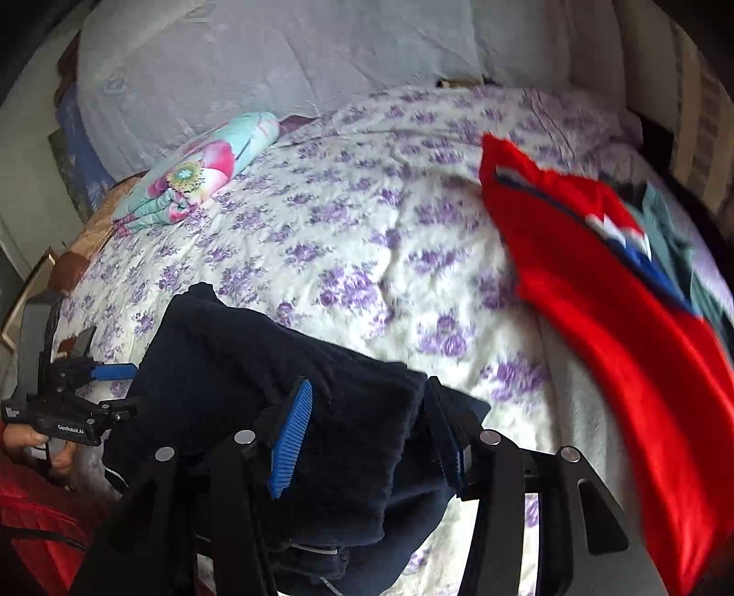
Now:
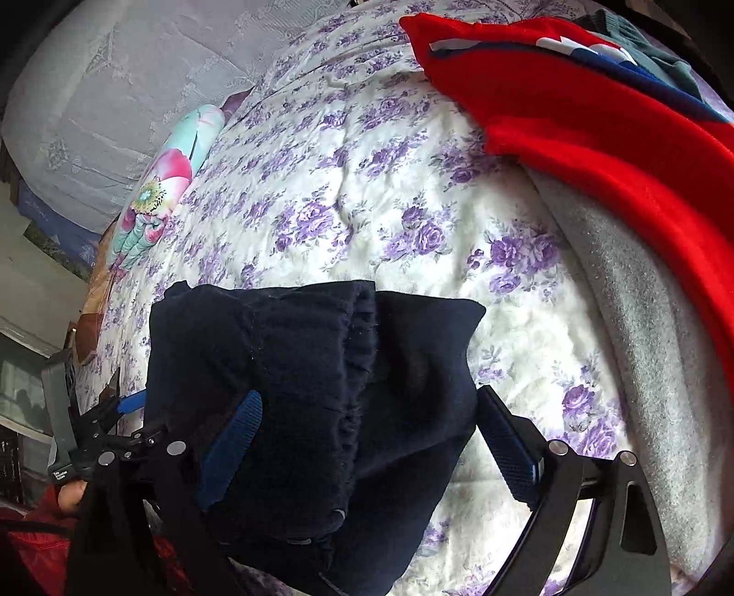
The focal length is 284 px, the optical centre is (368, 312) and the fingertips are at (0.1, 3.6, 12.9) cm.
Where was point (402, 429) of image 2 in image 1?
[421, 477]
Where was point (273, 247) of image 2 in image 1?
[316, 298]
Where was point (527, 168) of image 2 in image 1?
[540, 315]
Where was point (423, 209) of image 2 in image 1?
[455, 321]
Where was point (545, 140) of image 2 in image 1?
[561, 302]
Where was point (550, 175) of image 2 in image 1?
[554, 328]
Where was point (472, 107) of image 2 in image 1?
[513, 244]
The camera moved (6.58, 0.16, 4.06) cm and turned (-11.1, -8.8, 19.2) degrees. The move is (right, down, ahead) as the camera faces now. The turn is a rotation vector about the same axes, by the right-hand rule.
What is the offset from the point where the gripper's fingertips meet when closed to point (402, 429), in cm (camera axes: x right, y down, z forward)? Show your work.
In image 1: (421, 477)
Lens distortion: too large to triangulate
Depth ≈ 11.2 cm
Right of the camera ≈ 1.4 cm
Down from the camera ≈ 4.9 cm
From the fingertips = (right, down, depth) - fingertips = (1.4, 4.9, 11.2) - (0.1, 3.6, 12.9) = (1.3, 1.3, -1.7) cm
Between the fingers? yes
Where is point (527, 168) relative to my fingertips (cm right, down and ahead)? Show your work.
In image 1: (540, 315)
Lens distortion: noticeable, but triangulation still works here
Corrected for the turn = (540, 315) rotated by (11.1, 8.8, -19.2) degrees = (594, 183)
Disparity in x = 594 - 527 = 67 px
Pixels from centre = 594 - 368 = 226 px
Depth = (focal length · move right - pixels from centre · move ahead) / disparity = (284 · 6.58 - 226 · 4.06) / 67 = (1868.72 - 917.56) / 67 = 951.16 / 67 = 14.2 cm
Right of the camera ≈ 10.0 cm
Down from the camera ≈ -9.1 cm
From the fingertips = (right, down, depth) - fingertips = (10.0, -9.1, 14.2) - (0.1, 3.6, 12.9) = (9.9, -12.7, 1.3) cm
Between the fingers? no
